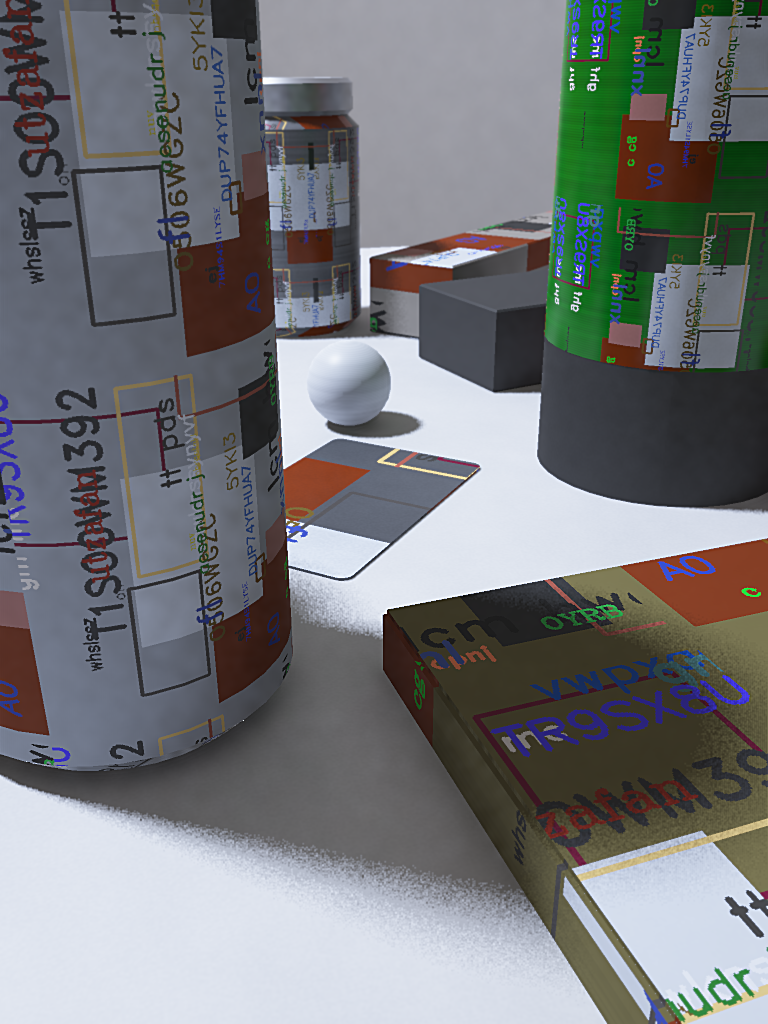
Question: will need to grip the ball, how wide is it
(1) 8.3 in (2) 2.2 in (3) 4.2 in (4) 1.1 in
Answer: (4) 1.1 in

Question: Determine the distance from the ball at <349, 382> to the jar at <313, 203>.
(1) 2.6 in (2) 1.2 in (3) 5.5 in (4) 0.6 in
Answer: (3) 5.5 in

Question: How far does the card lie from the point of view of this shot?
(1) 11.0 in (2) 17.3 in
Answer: (1) 11.0 in

